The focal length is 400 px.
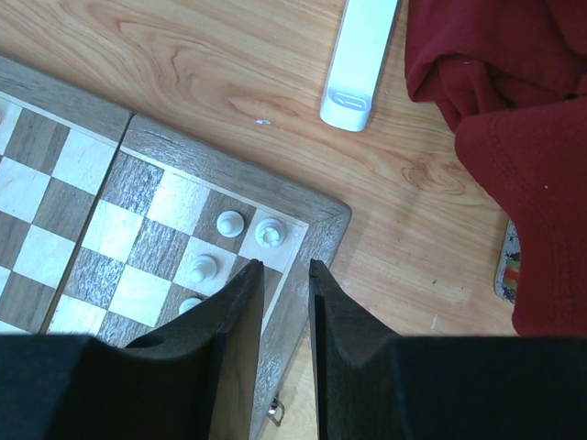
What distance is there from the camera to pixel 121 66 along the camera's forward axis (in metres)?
0.254

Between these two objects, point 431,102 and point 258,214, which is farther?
point 431,102

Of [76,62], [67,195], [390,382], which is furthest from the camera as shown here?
[76,62]

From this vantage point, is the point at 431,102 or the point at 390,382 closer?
the point at 390,382

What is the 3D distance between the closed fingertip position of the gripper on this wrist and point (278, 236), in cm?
8.9

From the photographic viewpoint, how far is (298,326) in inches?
9.60

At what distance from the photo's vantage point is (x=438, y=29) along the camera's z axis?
8.50 inches

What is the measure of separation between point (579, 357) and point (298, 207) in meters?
0.208

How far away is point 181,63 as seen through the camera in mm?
255

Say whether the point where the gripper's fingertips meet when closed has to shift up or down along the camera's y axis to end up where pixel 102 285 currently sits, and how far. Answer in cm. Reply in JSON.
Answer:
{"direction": "down", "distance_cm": 2.1}

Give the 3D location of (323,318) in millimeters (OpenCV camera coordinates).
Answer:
(7, 22, 89)

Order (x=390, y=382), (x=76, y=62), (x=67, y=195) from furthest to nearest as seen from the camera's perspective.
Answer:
(x=76, y=62), (x=67, y=195), (x=390, y=382)

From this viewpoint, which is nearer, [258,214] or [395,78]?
[258,214]

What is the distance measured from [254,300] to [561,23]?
195 mm

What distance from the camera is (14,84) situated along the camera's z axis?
0.228 metres

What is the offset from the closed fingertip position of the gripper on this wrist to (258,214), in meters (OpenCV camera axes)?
(-0.018, -0.022, 0.088)

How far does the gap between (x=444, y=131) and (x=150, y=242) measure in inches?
7.96

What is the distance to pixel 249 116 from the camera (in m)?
0.258

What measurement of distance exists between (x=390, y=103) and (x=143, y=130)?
157 mm

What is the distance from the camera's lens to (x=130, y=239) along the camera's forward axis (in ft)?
0.774

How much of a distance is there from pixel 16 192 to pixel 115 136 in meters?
0.067

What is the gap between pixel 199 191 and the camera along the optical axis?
0.772ft

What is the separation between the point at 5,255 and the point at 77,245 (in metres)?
0.041

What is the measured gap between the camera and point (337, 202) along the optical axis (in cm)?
23.9

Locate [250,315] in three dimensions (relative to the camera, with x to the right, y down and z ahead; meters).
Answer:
(-0.011, 0.026, 0.106)

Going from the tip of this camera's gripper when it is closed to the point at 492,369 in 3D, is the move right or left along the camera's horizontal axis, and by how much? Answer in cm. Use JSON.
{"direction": "right", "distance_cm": 1.9}

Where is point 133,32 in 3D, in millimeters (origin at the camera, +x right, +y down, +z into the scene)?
(-102, -120, 252)
